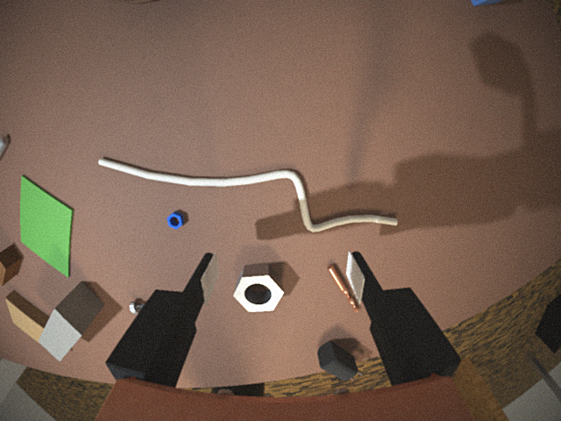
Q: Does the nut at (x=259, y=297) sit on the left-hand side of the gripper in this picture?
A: Yep.
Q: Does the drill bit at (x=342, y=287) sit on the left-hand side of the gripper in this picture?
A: Nope.
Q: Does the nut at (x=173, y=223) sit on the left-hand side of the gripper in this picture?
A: Yep.
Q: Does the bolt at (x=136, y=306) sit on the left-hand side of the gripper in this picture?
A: Yep.
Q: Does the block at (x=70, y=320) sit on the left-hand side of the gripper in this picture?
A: Yep.
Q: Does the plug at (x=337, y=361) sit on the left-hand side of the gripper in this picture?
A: Nope.
